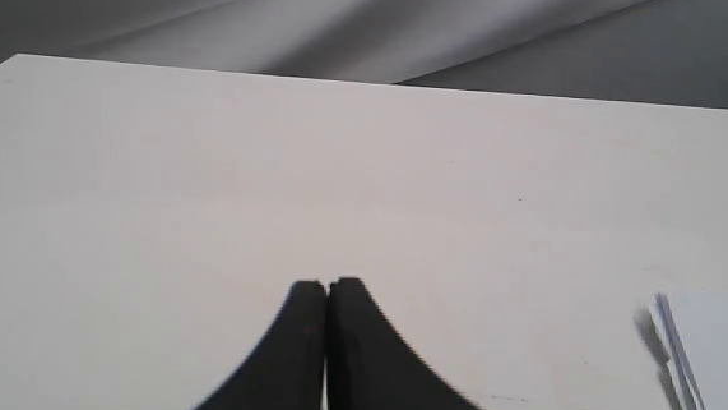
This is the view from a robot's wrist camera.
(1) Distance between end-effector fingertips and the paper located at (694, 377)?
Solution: Approximately 11.7 inches.
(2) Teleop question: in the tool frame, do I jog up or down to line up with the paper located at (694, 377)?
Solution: Down.
